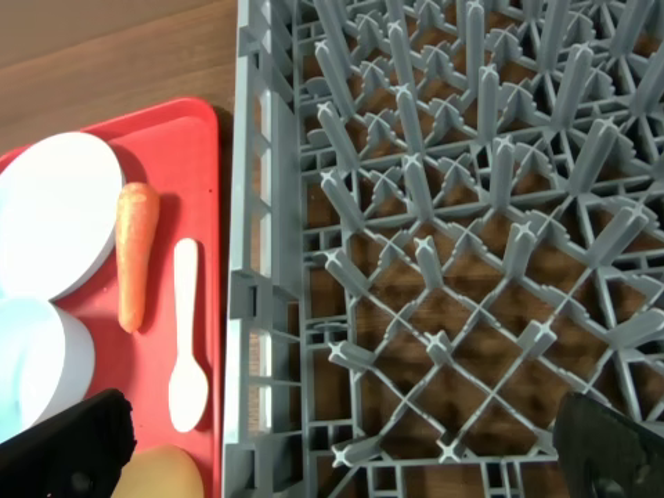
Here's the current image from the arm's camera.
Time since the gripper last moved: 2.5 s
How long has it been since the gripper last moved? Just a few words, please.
2.5 seconds

What's the depth of the grey rack seen at (484,208) in this frame in m?
0.323 meters.

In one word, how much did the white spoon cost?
Unknown

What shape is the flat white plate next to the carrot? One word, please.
Round

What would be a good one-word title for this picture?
Kitchenware

